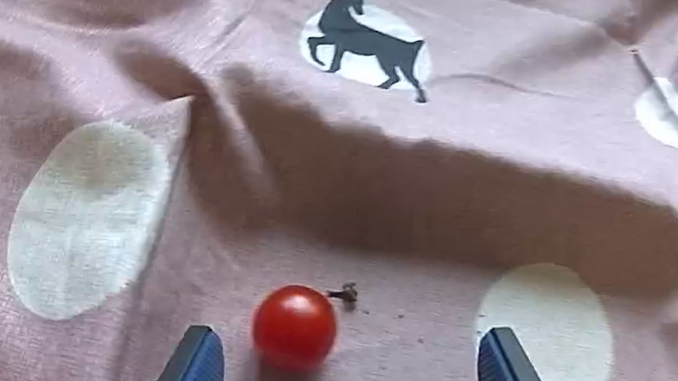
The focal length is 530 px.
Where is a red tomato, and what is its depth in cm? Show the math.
Pixel: (297, 324)
Edge pixels: (294, 285), (294, 369)
Size in the image = 369 − 285 = 84 px
Real size ≈ 2.6 cm
Distance from the camera = focal length × real size / size in the image = 530 × 2.6 / 84 = 16.4 cm
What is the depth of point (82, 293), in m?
0.139
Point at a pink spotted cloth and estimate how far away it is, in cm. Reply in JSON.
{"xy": [52, 124], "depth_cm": 16.9}
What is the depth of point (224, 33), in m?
0.202
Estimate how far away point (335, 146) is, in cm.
18.9
